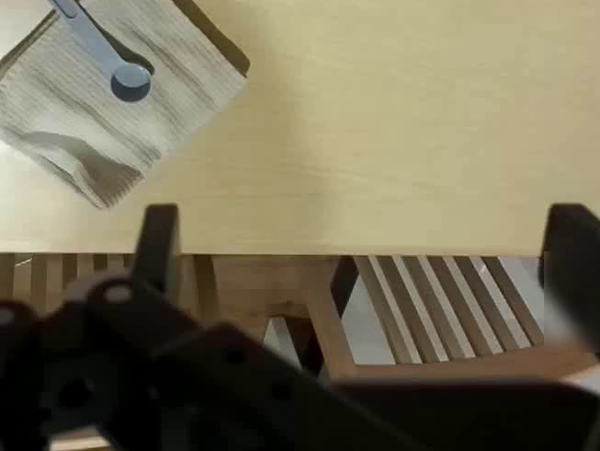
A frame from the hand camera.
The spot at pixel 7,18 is 0.000 metres above the table.
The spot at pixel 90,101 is 0.015 metres above the table.
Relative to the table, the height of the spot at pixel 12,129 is 0.023 metres.
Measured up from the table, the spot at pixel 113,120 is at 0.016 metres.
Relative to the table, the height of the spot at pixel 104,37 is 0.020 metres.
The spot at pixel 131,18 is 0.017 metres above the table.
